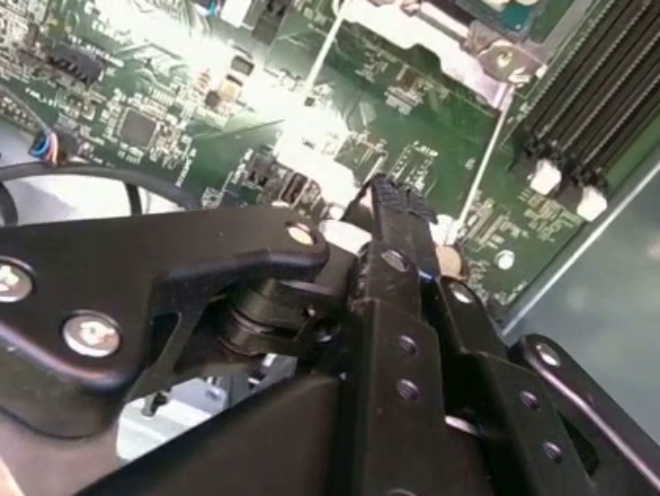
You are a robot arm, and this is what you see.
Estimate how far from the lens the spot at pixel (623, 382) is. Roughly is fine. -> 7 inches
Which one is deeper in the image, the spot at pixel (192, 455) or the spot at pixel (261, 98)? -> the spot at pixel (261, 98)
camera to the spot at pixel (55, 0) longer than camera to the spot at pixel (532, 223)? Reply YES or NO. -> NO
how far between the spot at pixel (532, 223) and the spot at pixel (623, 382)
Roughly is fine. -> 3 inches
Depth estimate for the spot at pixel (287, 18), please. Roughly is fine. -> 8 inches
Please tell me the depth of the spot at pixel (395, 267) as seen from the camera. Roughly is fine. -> 5 inches
